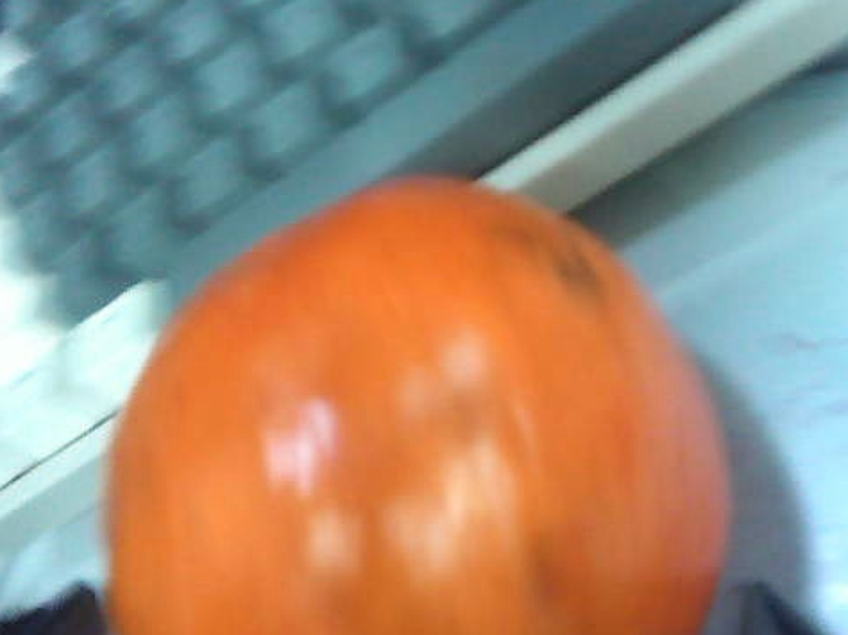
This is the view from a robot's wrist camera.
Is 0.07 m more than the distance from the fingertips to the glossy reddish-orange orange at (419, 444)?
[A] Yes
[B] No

[A]

